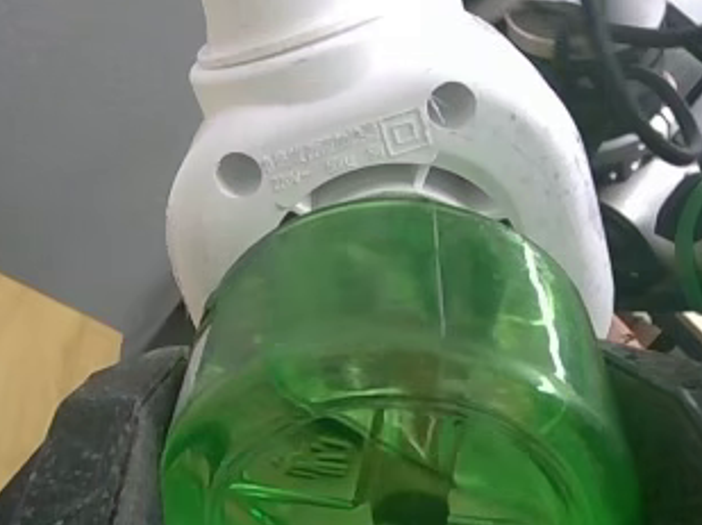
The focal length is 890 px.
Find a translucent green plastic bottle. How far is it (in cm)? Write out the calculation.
Location: (398, 478)
Endpoints: (169, 438), (621, 438)
Size in pixels = 621 - 169 = 452 px
Actual size ≈ 4.1 cm
Depth = focal length * actual size / size in pixels = 890 * 4.1 / 452 = 8.1 cm
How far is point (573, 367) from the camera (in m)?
0.082
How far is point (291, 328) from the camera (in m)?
0.083
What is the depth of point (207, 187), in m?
0.113
